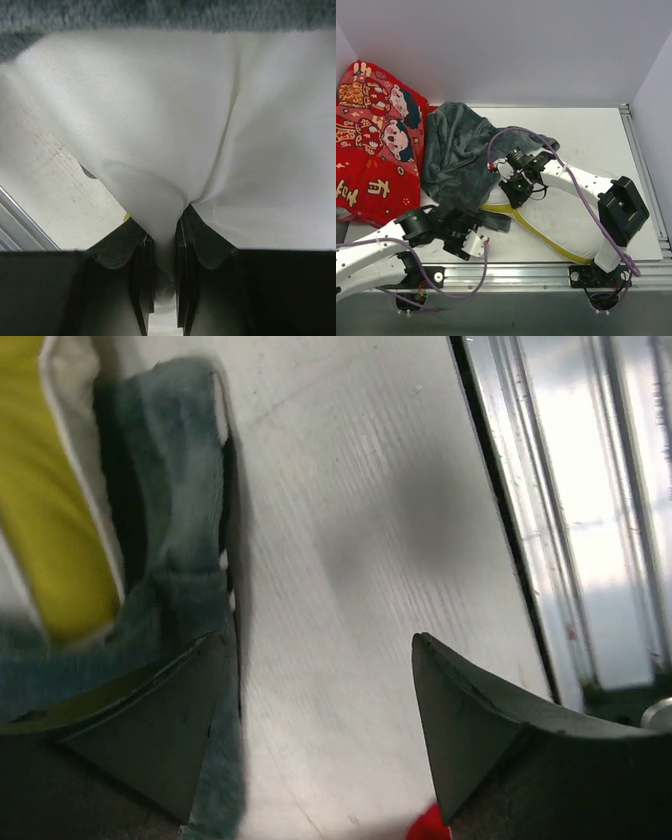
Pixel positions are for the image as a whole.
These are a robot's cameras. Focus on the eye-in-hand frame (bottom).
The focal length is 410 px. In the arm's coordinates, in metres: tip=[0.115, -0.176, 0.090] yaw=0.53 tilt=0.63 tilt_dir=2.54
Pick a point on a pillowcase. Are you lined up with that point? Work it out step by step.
Pillowcase: pixel (178, 526)
Going straight down, the gripper lands at: (367, 584)
Error right in the image ≈ -0.094 m
Error up in the image ≈ 0.028 m
Image right, in the arm's axes = (cos(yaw), sin(yaw)) = (cos(0.53), sin(0.53)) = (0.863, 0.506)
Image up, in the arm's axes = (-sin(yaw), cos(yaw)) = (-0.506, 0.863)
Move = error right × image right + error up × image up = -0.094 × (0.863, 0.506) + 0.028 × (-0.506, 0.863) = (-0.095, -0.023) m
Goal = tip + move = (0.115, -0.176) + (-0.095, -0.023) = (0.020, -0.199) m
Distance to move = √((-0.095)² + (-0.023)²) = 0.098 m
Lined up (within 0.02 m)? 0.098 ≥ 0.02, so no
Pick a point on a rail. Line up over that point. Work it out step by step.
Rail: pixel (567, 492)
Going straight down, the gripper lands at: (367, 584)
Error right in the image ≈ 0.086 m
Error up in the image ≈ 0.048 m
Image right, in the arm's axes = (cos(yaw), sin(yaw)) = (cos(0.53), sin(0.53)) = (0.863, 0.506)
Image up, in the arm's axes = (-sin(yaw), cos(yaw)) = (-0.506, 0.863)
Move = error right × image right + error up × image up = 0.086 × (0.863, 0.506) + 0.048 × (-0.506, 0.863) = (0.050, 0.085) m
Goal = tip + move = (0.115, -0.176) + (0.050, 0.085) = (0.165, -0.091) m
Distance to move = √(0.050² + 0.085²) = 0.099 m
Lined up already (within 0.02 m)? 0.099 ≥ 0.02, so no
